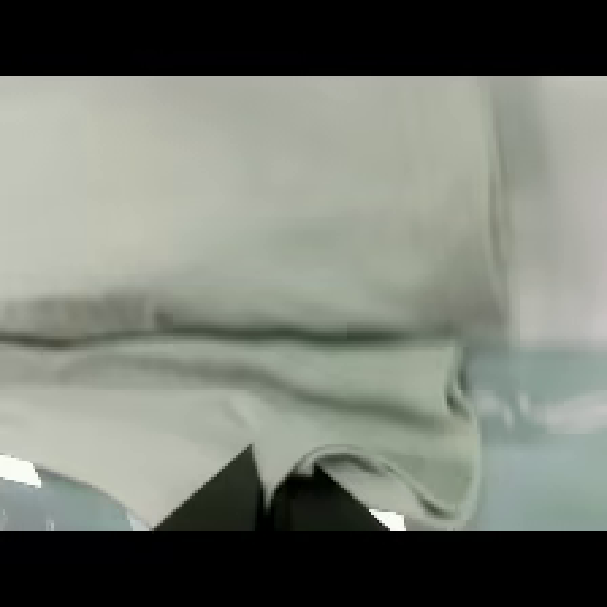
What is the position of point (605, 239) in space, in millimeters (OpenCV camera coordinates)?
(88, -25, 160)

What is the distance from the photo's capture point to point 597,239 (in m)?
0.16

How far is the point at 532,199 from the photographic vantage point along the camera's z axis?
167 millimetres

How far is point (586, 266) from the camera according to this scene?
6.50 inches

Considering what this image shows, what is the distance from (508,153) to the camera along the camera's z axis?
0.17 metres

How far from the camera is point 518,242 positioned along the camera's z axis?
173 millimetres

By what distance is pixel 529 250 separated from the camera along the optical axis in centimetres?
17.2

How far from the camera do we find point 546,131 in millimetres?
159

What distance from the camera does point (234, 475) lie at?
16.3 cm

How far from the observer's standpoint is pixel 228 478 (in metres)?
0.16

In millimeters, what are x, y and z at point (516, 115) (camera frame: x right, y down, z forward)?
(66, -58, 162)
